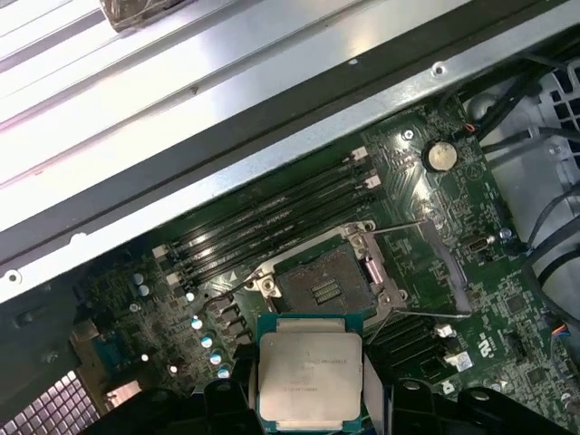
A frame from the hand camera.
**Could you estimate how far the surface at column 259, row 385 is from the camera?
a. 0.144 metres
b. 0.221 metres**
a

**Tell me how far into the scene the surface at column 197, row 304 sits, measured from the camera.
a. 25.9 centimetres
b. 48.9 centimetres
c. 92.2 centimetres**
a

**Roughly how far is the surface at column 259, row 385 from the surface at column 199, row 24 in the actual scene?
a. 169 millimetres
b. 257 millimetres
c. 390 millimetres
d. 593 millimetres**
b

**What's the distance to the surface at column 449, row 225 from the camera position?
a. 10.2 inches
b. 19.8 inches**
a

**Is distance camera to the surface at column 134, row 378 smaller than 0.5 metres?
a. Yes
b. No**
a

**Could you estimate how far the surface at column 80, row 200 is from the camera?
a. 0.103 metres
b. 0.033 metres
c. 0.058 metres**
a

